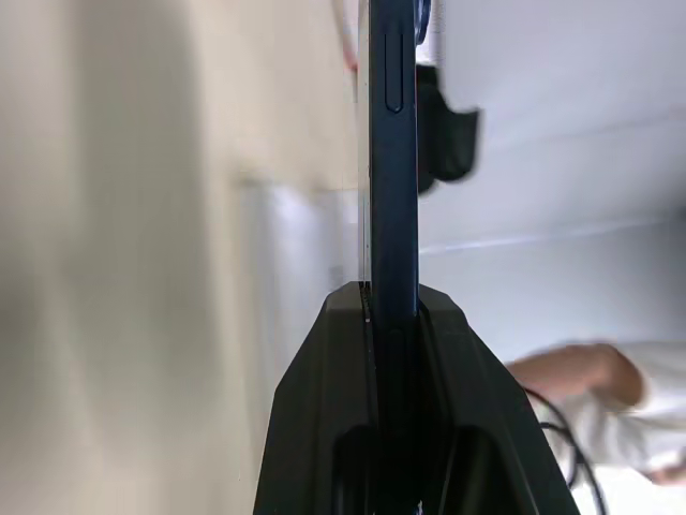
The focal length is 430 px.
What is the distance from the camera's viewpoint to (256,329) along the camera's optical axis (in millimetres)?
218

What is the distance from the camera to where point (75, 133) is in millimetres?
118

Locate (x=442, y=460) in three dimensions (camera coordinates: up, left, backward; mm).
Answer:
(-29, -14, -61)

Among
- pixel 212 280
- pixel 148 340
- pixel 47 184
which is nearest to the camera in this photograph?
pixel 47 184

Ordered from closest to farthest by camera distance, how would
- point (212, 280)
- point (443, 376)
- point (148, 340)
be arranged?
point (443, 376), point (148, 340), point (212, 280)

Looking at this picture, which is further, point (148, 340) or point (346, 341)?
point (148, 340)

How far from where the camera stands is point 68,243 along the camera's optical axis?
0.110 meters

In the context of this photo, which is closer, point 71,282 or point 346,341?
point 346,341

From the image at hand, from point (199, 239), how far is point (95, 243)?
0.059 m

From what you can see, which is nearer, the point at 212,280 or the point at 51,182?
the point at 51,182

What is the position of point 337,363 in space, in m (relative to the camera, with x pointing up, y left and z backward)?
(-0.016, 0.001, -0.066)

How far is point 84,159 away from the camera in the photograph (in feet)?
0.392

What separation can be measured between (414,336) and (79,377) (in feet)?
0.293

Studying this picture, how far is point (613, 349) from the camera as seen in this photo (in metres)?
0.558

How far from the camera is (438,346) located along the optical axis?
68 millimetres

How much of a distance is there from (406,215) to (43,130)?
97 mm

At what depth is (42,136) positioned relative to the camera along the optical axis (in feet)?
0.349

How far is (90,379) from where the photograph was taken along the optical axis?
0.112m

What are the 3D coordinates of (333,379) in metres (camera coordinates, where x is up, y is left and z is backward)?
(-0.018, 0.001, -0.064)

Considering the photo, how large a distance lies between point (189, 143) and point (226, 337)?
0.086 metres

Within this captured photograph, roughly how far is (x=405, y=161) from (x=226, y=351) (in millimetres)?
140

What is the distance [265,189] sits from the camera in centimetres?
25.2
